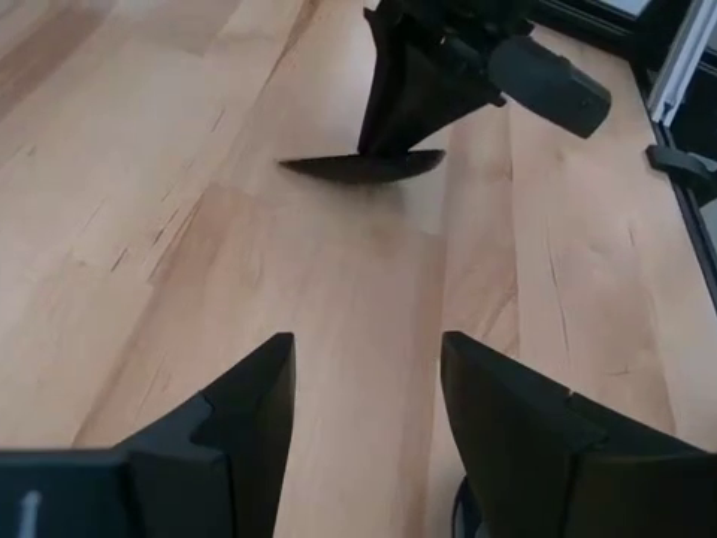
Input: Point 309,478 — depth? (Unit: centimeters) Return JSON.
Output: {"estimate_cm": 19.0}
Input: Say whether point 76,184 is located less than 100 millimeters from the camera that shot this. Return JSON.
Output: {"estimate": false}
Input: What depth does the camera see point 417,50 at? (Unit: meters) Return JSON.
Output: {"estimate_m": 0.248}
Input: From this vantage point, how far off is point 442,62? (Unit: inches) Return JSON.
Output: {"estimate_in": 9.4}
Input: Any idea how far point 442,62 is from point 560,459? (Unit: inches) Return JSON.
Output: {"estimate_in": 8.5}
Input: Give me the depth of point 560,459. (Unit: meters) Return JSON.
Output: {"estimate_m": 0.063}
